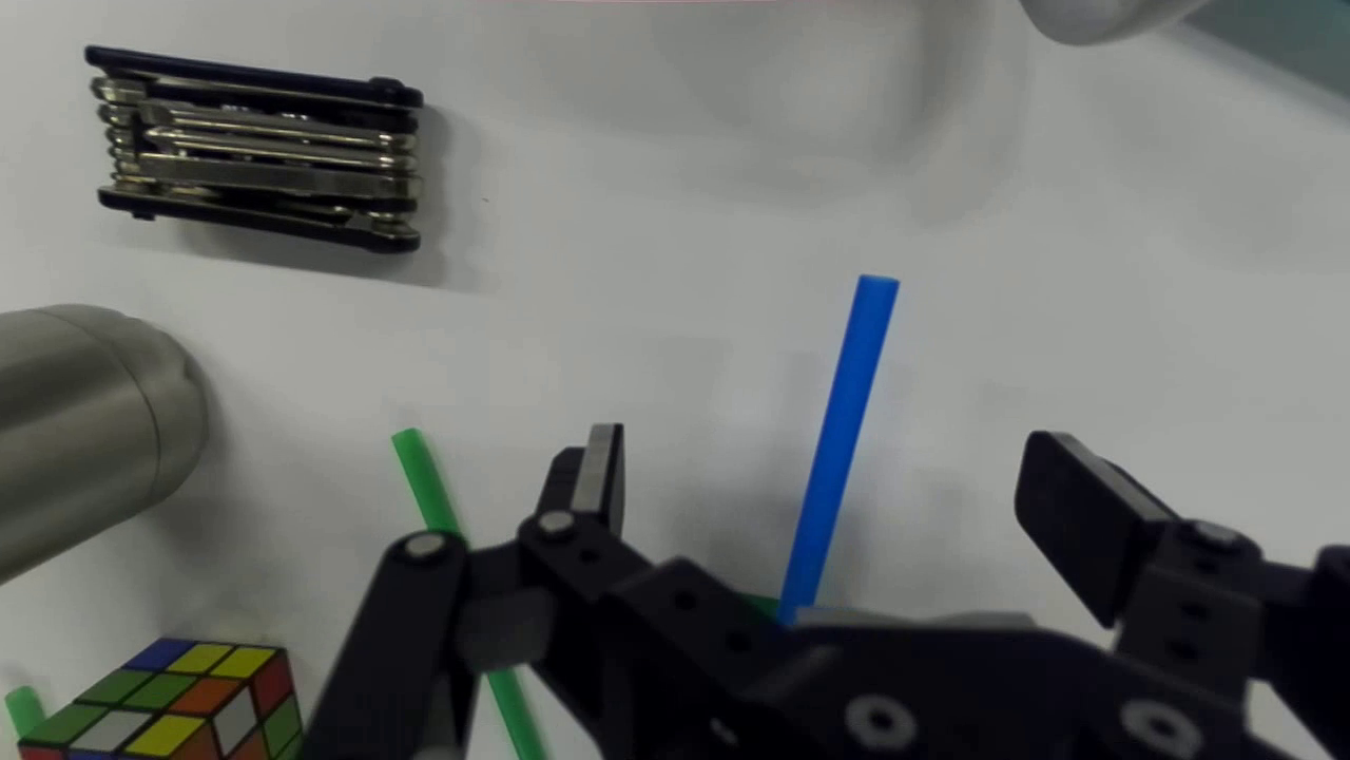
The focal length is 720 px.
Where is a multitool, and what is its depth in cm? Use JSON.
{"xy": [258, 149], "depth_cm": 18.6}
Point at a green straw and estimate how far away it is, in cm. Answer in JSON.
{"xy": [427, 479], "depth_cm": 23.5}
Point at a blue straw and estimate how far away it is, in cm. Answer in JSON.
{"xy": [840, 449], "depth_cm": 15.5}
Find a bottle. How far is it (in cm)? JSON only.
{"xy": [79, 428], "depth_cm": 19.6}
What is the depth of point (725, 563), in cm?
23.1
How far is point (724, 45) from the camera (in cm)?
19.0
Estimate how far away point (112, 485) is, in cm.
20.6
